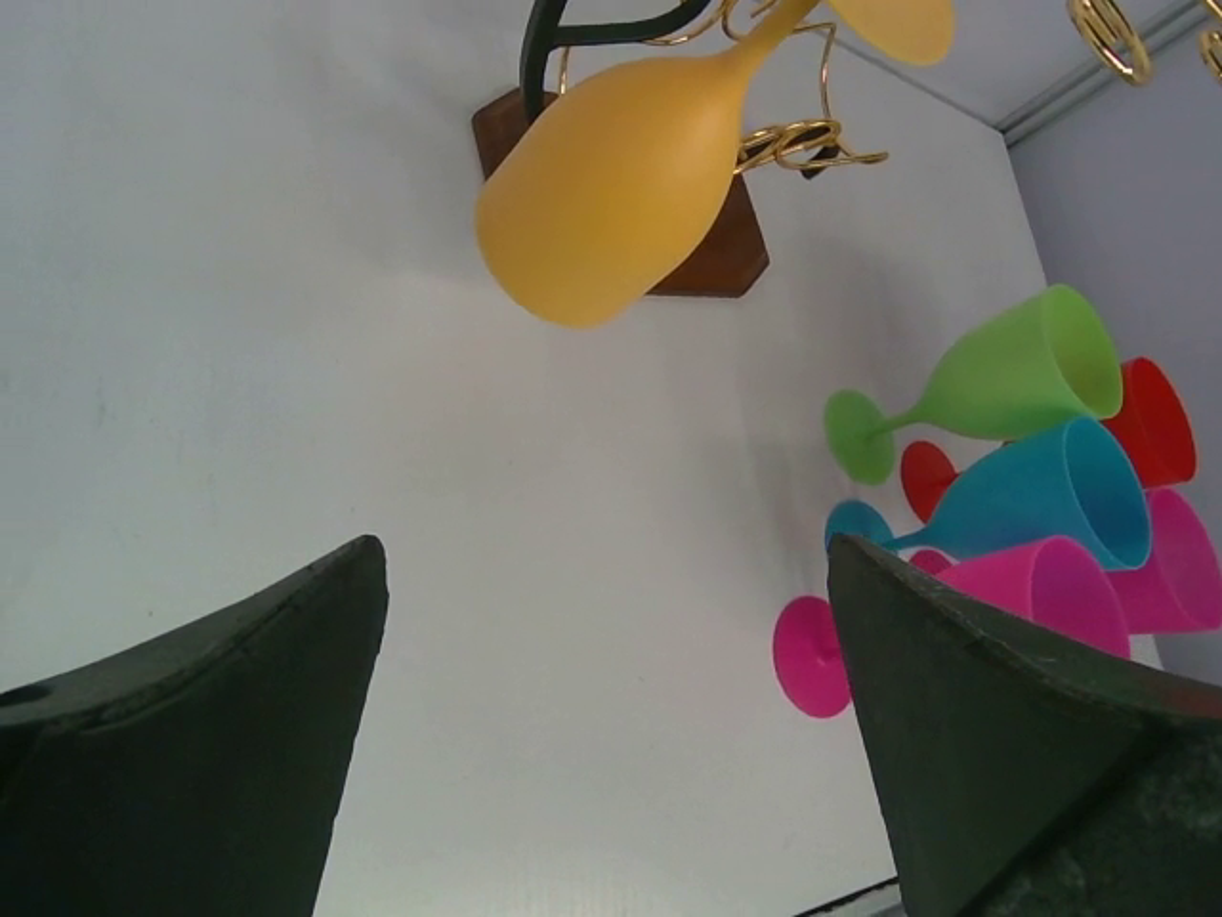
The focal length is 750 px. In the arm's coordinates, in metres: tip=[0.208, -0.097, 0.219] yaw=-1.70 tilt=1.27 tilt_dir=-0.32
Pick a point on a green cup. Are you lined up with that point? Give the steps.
Green cup: at (1037, 367)
Spot straight below the gripper: (349, 646)
Gap right in the picture ≈ 0.319 m
Gap up in the picture ≈ 0.153 m
Picture right, in the arm's axes = (cos(yaw), sin(yaw)) = (cos(-1.70), sin(-1.70)) = (-0.129, -0.992)
Picture up, in the arm's axes = (-sin(yaw), cos(yaw)) = (0.992, -0.129)
Move = gap right · picture right + gap up · picture up = 0.319 · (-0.129, -0.992) + 0.153 · (0.992, -0.129) = (0.111, -0.336) m
New position = tip + move = (0.208, -0.097) + (0.111, -0.336) = (0.319, -0.433) m
Distance to move = √(0.111² + (-0.336)²) = 0.354 m
Lined up (within 0.02 m)? 0.354 ≥ 0.02, so no
